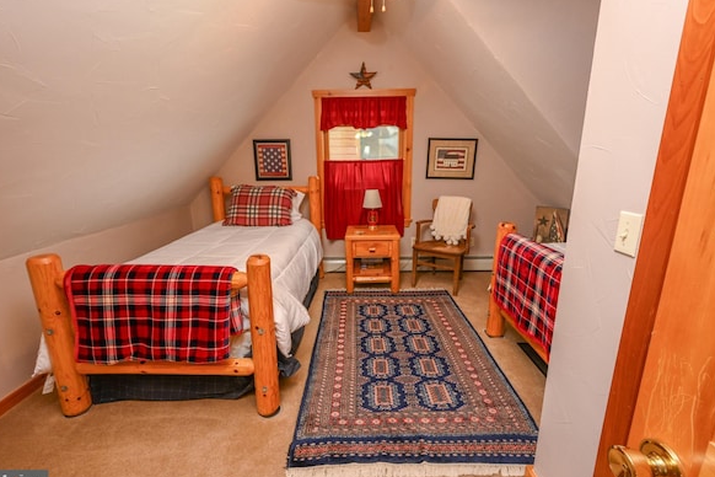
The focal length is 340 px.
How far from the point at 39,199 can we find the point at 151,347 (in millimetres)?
878

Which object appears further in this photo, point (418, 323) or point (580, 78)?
point (418, 323)

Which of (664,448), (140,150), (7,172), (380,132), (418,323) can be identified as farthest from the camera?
(380,132)

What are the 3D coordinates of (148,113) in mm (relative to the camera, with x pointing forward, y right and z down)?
(1717, -1075, -640)

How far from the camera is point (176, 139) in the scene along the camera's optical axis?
2.17 metres

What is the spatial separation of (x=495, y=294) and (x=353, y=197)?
1.78 metres

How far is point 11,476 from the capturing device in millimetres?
1367

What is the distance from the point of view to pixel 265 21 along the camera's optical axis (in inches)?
79.1

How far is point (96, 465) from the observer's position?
1.44m

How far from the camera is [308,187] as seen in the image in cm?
342

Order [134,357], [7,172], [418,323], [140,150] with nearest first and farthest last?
1. [7,172]
2. [134,357]
3. [140,150]
4. [418,323]

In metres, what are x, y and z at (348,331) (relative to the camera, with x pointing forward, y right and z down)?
(2.50, -0.07, 0.68)

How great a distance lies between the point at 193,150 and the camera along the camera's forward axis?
2.50 metres

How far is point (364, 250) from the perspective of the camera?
307 cm

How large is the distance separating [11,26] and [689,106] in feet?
5.10

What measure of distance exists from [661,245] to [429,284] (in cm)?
292

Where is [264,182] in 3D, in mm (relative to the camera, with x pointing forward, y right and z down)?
(3541, -980, -591)

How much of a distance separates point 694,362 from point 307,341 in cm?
219

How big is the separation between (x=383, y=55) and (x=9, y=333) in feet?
11.2

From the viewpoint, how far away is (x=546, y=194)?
3229 mm

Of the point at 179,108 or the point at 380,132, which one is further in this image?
the point at 380,132

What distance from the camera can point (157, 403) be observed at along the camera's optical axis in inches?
71.1

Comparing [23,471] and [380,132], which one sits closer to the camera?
[23,471]
